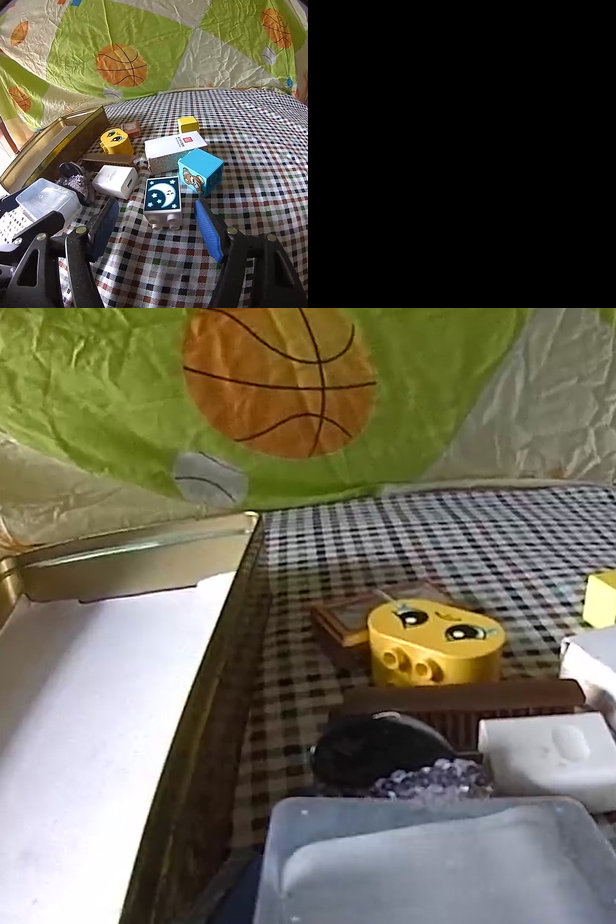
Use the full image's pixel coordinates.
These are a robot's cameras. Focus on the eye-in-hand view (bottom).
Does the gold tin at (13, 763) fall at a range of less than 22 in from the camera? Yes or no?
yes
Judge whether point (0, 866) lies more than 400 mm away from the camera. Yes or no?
no
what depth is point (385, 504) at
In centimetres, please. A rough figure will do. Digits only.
49
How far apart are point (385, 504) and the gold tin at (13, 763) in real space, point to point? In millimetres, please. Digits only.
371
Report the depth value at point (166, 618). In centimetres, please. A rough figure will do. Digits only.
33
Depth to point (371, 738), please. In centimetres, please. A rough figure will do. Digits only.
16
